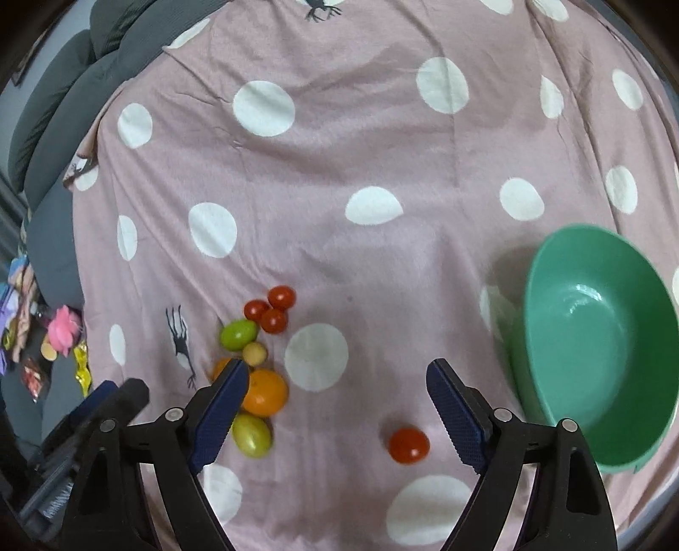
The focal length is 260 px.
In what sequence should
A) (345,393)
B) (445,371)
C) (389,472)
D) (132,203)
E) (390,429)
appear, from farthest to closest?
(132,203) → (345,393) → (390,429) → (389,472) → (445,371)

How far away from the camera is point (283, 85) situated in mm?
208

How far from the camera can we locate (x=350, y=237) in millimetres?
271

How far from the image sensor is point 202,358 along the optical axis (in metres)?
0.241

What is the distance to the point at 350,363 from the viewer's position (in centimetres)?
23.4

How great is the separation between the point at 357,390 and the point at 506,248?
0.719ft

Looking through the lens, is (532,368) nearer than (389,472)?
Yes

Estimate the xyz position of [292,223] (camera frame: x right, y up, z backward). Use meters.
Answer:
(-0.053, 0.077, -0.293)

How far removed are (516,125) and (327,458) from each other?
0.451 m

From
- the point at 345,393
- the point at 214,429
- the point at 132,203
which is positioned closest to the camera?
the point at 214,429

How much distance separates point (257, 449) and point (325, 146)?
0.311 metres

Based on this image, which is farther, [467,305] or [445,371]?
[467,305]

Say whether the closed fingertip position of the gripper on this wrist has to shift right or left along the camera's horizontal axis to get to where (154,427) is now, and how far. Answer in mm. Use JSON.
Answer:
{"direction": "left", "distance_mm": 59}

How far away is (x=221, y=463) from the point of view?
7.77 inches

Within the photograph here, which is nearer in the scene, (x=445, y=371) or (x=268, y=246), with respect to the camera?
(x=445, y=371)

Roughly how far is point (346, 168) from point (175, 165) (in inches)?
8.43

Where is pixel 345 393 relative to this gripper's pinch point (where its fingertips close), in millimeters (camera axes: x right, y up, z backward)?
(5, -56, -90)

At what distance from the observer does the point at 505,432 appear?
0.061m

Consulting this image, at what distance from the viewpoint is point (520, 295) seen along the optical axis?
213 millimetres

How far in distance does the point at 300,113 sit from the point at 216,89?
10.5 centimetres

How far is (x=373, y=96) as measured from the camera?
0.730 feet

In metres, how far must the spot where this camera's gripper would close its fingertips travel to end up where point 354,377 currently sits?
0.106

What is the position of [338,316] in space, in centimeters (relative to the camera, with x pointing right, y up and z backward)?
(0.1, -2.7, -26.5)

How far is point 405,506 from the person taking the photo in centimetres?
14.2

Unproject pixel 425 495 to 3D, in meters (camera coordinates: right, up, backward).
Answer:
(0.065, -0.154, -0.143)

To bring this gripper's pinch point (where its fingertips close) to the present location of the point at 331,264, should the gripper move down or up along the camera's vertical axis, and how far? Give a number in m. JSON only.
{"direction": "up", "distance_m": 0.063}

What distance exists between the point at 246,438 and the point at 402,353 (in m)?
0.158
